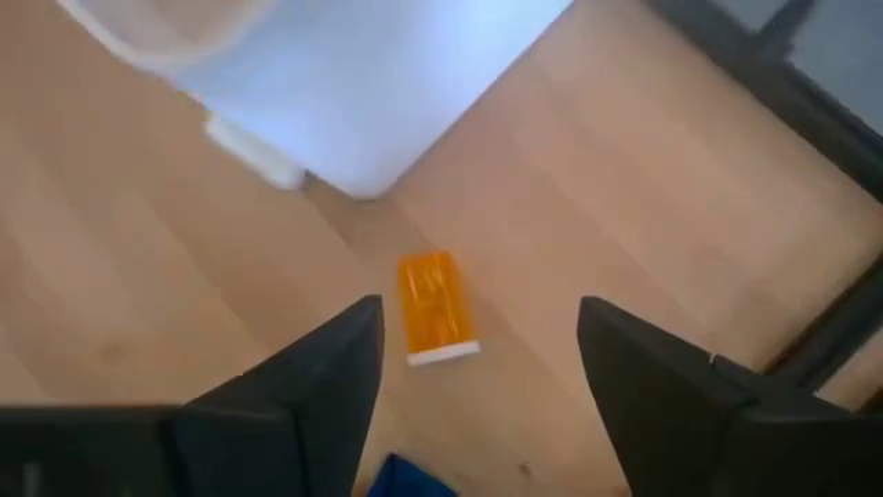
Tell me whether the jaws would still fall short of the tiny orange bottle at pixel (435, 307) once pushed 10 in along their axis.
no
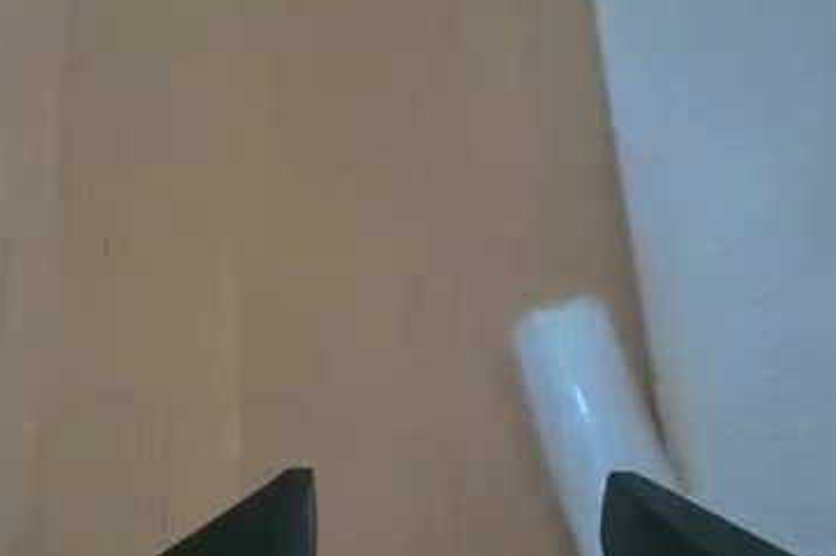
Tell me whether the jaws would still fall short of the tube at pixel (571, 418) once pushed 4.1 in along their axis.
no
